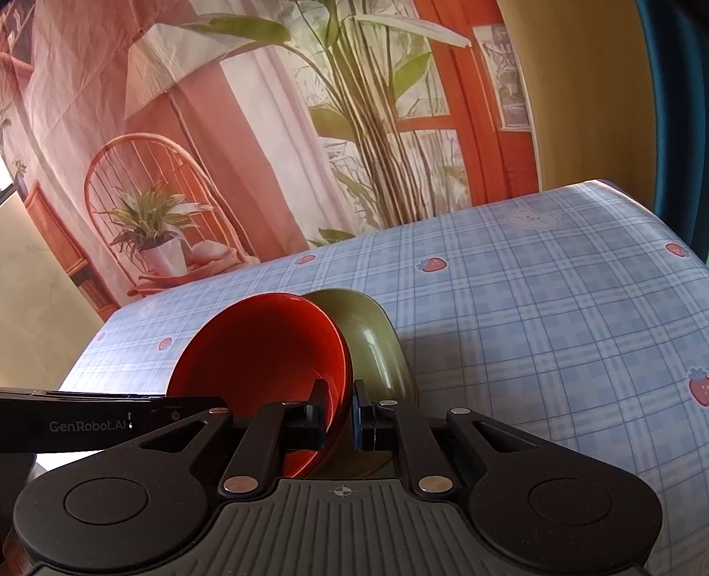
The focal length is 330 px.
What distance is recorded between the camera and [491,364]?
212 millimetres

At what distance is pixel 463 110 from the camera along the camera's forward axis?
13.93 inches

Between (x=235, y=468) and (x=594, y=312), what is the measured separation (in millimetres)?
261

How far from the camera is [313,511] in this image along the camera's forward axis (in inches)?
1.96

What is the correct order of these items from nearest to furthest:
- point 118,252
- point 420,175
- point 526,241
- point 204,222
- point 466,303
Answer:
point 466,303
point 526,241
point 420,175
point 204,222
point 118,252

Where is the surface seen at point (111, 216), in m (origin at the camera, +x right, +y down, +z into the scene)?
(-0.519, -0.213, 0.598)

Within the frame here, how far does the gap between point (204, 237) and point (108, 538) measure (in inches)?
24.88

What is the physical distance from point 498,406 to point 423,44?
0.411 m

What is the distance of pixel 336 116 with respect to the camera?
40.6 cm

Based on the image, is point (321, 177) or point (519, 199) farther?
point (321, 177)

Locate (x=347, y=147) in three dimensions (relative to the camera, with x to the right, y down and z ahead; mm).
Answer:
(8, -232, 435)

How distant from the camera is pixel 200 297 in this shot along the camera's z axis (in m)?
0.475

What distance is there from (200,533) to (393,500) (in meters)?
0.035

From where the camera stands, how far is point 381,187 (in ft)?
1.538

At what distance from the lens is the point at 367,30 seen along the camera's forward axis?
1.004 ft

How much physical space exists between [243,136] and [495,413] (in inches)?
19.27

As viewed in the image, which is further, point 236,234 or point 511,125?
point 236,234

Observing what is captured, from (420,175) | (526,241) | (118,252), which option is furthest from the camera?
(118,252)

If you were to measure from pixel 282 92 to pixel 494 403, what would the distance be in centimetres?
45.5

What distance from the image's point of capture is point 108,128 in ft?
1.468

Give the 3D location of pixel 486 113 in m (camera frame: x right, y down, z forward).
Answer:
(0.189, -0.256, 0.346)

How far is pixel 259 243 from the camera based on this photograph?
592 mm
